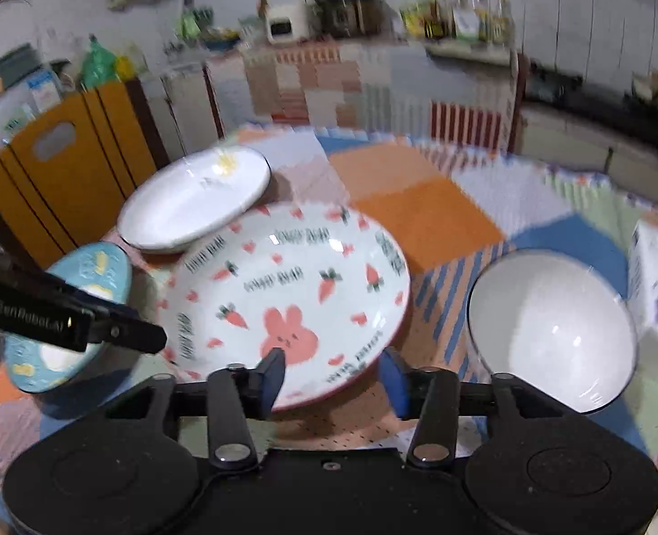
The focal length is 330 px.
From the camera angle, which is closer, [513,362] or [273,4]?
[513,362]

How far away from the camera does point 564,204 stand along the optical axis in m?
0.33

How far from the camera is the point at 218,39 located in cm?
143.4

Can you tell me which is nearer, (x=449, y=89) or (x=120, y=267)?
(x=120, y=267)

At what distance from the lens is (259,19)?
4.453ft

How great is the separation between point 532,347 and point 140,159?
0.70 meters

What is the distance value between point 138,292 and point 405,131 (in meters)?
1.12

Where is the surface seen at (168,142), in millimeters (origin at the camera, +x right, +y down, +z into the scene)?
(-1019, -807, 1878)

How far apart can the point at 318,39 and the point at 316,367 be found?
1.50 m

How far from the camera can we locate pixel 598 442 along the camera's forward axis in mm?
47

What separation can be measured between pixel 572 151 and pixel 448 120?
1.516ft

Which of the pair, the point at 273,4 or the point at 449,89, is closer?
the point at 449,89

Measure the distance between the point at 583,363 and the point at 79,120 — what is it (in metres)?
0.79

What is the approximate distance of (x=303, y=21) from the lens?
1194mm

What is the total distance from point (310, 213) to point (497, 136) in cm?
99.9

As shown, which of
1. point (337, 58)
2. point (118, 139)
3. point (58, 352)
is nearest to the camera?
point (58, 352)

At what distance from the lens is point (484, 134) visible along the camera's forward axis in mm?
1022

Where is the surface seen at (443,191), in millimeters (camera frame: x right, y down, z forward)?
(131, -88, 366)

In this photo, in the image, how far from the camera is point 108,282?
32.6 centimetres

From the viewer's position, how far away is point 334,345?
23.6 cm

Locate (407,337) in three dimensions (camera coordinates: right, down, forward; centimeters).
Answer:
(5.8, 5.2, 24.4)

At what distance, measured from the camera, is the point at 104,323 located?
129 mm

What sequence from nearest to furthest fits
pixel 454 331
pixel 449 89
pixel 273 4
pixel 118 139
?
pixel 454 331 → pixel 118 139 → pixel 449 89 → pixel 273 4
